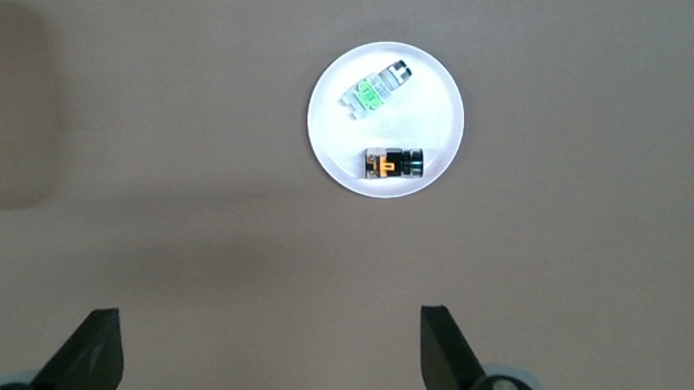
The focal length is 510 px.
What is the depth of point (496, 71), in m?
0.612
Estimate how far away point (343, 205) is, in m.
0.625
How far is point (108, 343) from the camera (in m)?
0.140
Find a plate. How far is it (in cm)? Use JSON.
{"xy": [422, 116], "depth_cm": 61.4}
